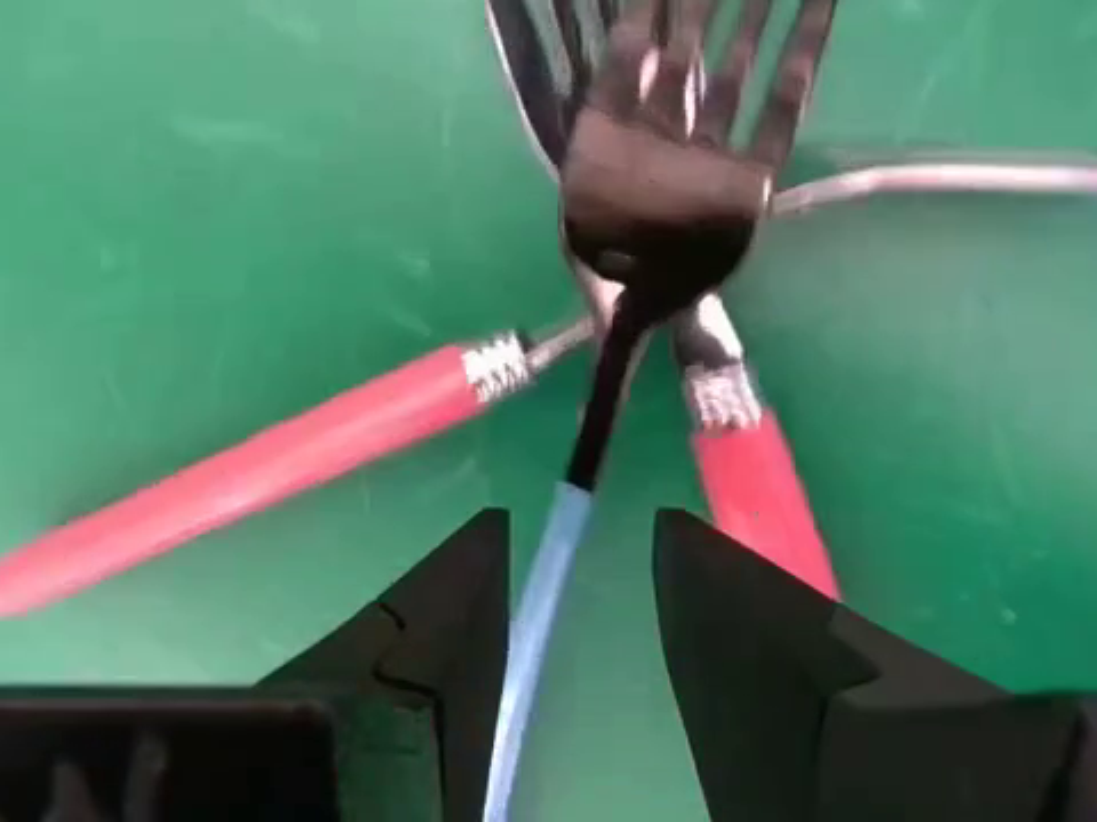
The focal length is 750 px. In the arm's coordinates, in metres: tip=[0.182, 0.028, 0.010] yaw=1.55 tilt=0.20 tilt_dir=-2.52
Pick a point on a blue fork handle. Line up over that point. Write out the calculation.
Blue fork handle: pixel (540, 599)
Where the gripper would land: (591, 505)
Gap right in the image ≈ -0.009 m
Gap up in the image ≈ -0.017 m
Image right, in the arm's axes = (cos(yaw), sin(yaw)) = (cos(1.55), sin(1.55)) = (0.021, 1.000)
Image up, in the arm's axes = (-sin(yaw), cos(yaw)) = (-1.000, 0.021)
Move = gap right * image right + gap up * image up = -0.009 * (0.021, 1.000) + (-0.017) * (-1.000, 0.021) = (0.017, -0.009) m
Goal = tip + move = (0.182, 0.028) + (0.017, -0.009) = (0.199, 0.019) m
Distance to move = sqrt(0.017^2 + (-0.009)^2) = 0.019 m
Lined up to begin with (within 0.02 m)? 0.019 < 0.02, so yes
